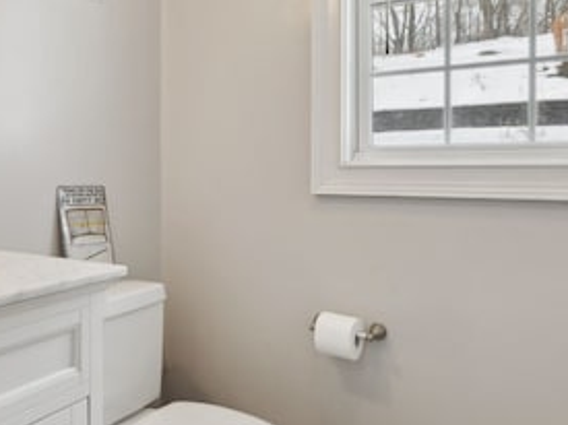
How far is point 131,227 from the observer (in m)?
1.95

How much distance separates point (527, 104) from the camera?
1.71 m

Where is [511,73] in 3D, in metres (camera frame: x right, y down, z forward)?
(0.60, -0.39, 1.72)

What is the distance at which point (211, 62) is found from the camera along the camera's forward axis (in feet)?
6.54

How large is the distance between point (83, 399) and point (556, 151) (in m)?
1.30

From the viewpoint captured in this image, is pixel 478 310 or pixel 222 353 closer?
pixel 478 310

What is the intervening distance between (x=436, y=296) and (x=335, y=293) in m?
0.29

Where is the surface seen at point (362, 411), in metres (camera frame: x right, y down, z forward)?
(0.22, 0.60, 1.87)

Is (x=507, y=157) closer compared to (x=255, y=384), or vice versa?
(x=507, y=157)

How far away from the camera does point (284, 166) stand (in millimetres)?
1914

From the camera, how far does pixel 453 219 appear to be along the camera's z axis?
1.73 metres

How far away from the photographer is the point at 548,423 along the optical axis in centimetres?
168

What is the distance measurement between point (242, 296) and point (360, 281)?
411 mm

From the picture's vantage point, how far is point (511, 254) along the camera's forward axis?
1678mm

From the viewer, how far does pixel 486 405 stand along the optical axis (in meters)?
1.74

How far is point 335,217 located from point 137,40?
36.3 inches

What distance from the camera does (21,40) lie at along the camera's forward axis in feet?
4.91

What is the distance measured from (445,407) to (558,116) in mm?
849

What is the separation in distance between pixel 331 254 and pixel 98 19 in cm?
106

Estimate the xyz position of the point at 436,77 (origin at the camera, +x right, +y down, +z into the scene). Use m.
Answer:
(0.43, -0.40, 1.80)
